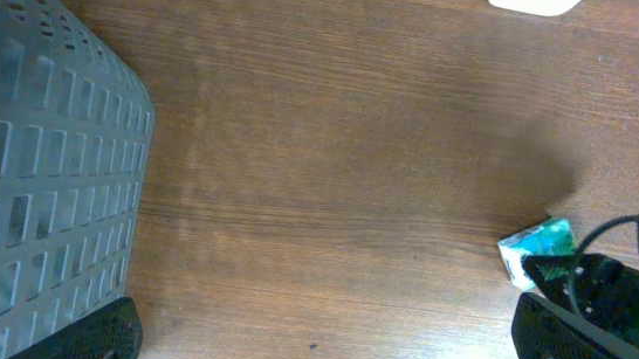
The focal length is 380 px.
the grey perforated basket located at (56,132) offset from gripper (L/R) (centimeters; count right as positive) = -15.9
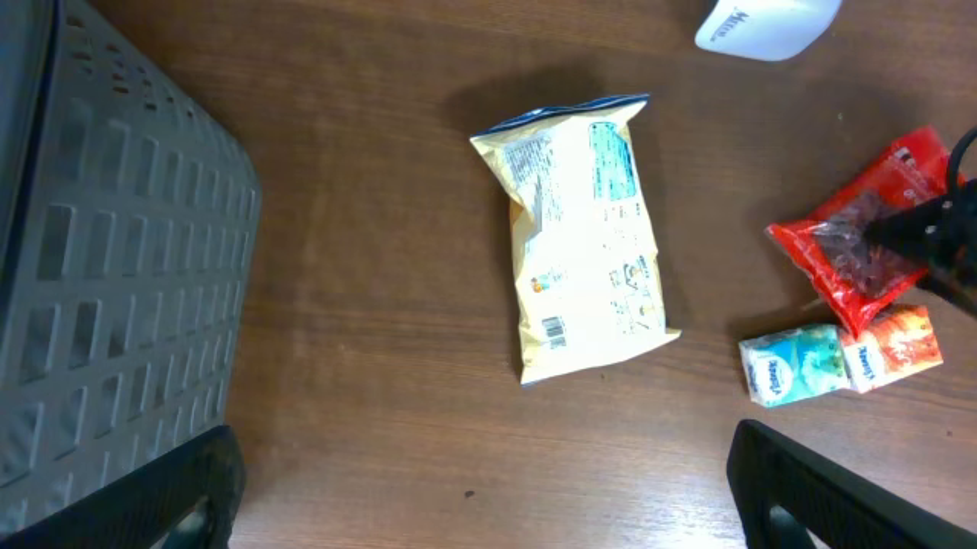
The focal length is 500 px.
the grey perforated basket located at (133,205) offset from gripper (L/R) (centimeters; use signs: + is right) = -15.9
